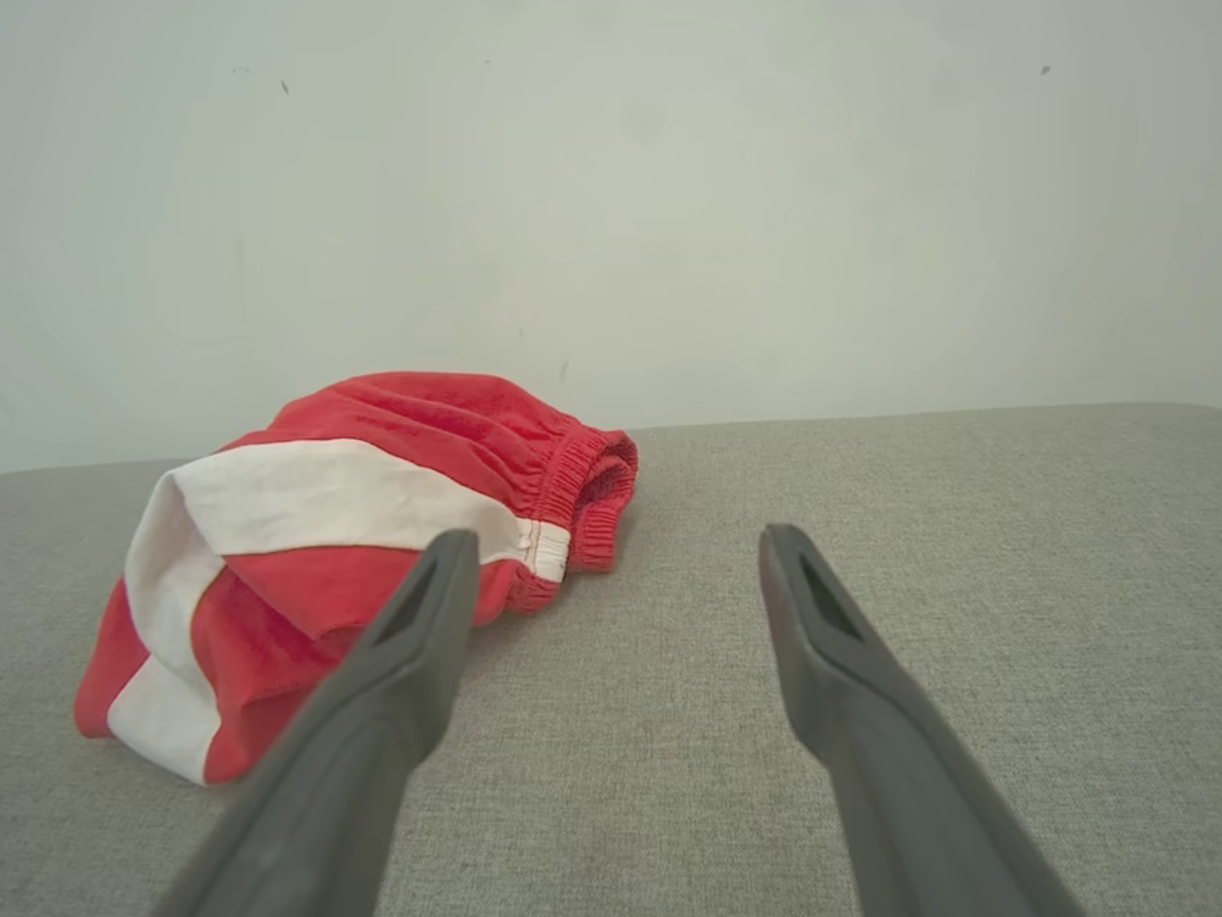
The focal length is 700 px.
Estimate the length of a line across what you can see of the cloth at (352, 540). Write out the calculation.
Real size ~ 21.3 cm
Edges: (78, 693), (573, 418)
Apparent size = sqrt((573 - 78)**2 + (693 - 418)**2) = 566 px
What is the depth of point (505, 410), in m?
0.31
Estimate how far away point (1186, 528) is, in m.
0.31
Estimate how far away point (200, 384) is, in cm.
66.7
